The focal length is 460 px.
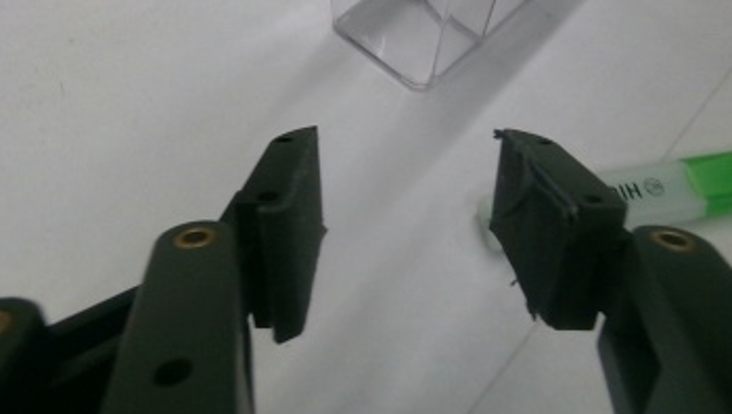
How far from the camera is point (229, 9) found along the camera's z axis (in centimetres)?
22.3

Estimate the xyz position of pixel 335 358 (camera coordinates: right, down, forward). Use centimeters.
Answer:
(-1.0, 5.2, 15.4)

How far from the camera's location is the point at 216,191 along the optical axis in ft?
0.593

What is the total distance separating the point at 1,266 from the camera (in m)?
0.168

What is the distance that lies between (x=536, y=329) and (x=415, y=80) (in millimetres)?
116

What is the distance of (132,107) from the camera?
0.648 ft

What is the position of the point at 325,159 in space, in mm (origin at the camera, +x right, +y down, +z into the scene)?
(-17, -19, 187)

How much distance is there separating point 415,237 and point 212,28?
0.460 ft

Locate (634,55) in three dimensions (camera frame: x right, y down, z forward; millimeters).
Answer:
(127, -71, 209)

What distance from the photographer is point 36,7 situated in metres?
0.224

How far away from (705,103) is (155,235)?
0.786ft

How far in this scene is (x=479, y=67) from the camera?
20.6 cm

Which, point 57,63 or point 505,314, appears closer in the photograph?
point 505,314

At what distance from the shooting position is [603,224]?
0.262 feet

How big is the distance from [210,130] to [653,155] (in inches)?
7.36

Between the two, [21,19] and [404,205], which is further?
[21,19]

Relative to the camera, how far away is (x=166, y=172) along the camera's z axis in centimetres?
18.4

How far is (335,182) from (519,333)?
89 mm

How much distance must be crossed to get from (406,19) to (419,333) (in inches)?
5.80

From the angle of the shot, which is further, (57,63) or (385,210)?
(57,63)

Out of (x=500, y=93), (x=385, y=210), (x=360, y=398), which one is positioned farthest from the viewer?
(x=500, y=93)

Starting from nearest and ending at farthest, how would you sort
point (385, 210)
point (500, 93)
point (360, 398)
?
point (360, 398)
point (385, 210)
point (500, 93)

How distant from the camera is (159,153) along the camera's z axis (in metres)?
0.188
